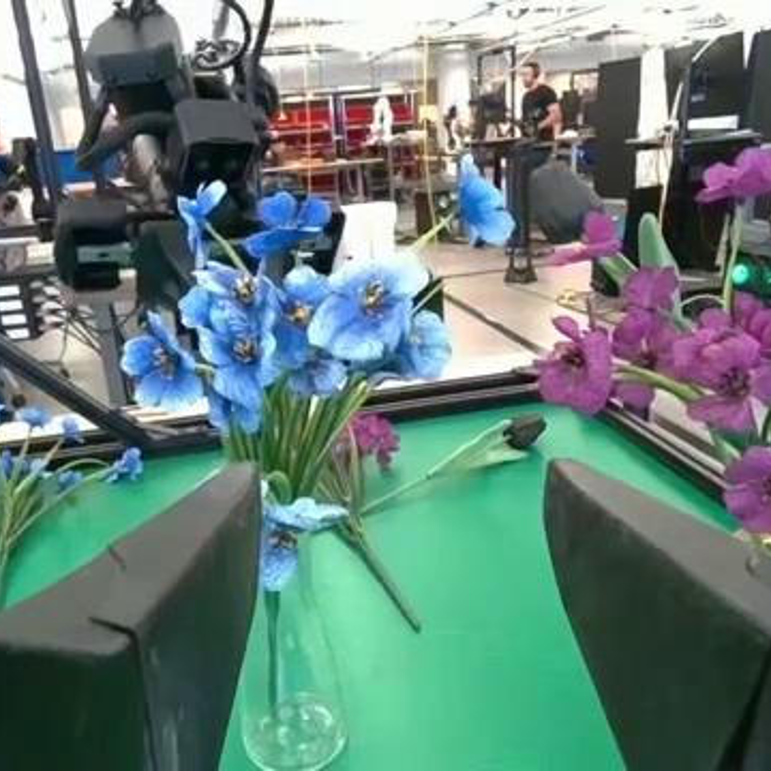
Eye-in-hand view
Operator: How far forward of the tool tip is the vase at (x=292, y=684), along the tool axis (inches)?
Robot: The vase at (x=292, y=684) is 9.2 in ahead.
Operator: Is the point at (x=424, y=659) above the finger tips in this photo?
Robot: No.
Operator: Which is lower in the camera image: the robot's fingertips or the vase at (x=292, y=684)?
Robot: In the camera image, the vase at (x=292, y=684) appears lower than the robot's fingertips.
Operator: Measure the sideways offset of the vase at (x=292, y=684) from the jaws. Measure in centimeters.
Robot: Probably 3.4 cm left.
